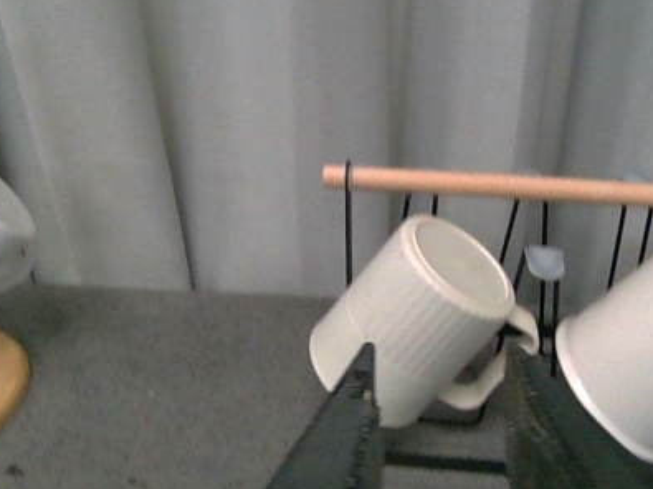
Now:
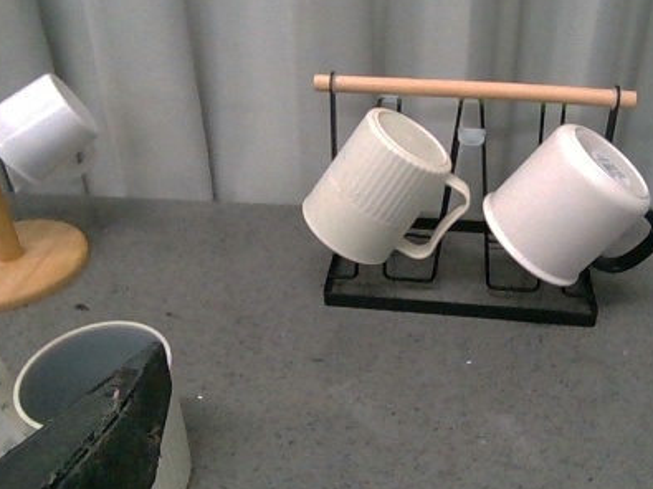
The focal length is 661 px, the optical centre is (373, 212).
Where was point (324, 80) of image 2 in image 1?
[338, 173]
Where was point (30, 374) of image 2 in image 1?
out of view
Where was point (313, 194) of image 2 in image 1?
[322, 329]
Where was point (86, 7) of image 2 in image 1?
[14, 62]
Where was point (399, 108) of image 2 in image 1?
[435, 206]
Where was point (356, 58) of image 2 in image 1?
[371, 122]
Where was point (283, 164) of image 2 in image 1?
[277, 247]
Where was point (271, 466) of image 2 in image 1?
out of view
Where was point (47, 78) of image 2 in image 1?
out of view
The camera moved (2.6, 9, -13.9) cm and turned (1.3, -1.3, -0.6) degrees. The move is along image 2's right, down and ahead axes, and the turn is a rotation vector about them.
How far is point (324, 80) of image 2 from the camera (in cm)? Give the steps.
In image 1: (338, 173)
Lens distortion: small
Corrected for the turn = (338, 173) rotated by (-1.3, 1.3, 0.6) degrees = (353, 188)
Shift in y = 188 − 80 = 108 px
Pixels from centre = 188 − 212 = -24 px
Depth = (focal length × move down − pixels from centre × move ahead) / shift = (661 × 9 − (-24) × (-13.9)) / 108 = (5949 − 333.6) / 108 = 5615.4 / 108 = 52.0 cm
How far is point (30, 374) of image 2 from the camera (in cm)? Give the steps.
In image 1: out of view, so can't triangulate
Estimated depth ≈ 35.3 cm
